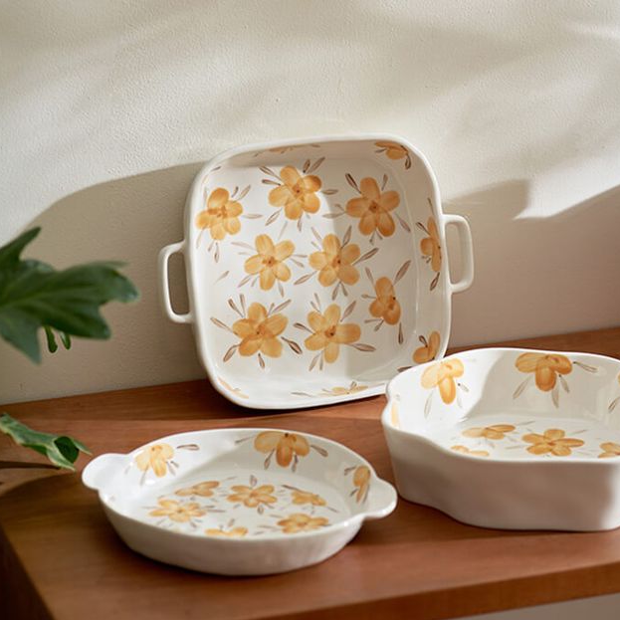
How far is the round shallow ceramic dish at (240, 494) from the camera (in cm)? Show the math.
Opposite edges: (84, 486), (392, 486)
Physical span ≈ 24.4 cm
Span in the image = 392 - 84 = 308 px
Focal length ≈ 2740 px
Distance from the camera = focal length * physical span / span in the image = 2740 * 24.4 / 308 = 217.1 cm
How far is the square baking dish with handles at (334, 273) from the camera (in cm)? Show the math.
Opposite edges: (158, 273), (473, 273)
Physical span ≈ 27.3 cm
Span in the image = 473 - 158 = 315 px
Distance from the camera = focal length * physical span / span in the image = 2740 * 27.3 / 315 = 237.5 cm
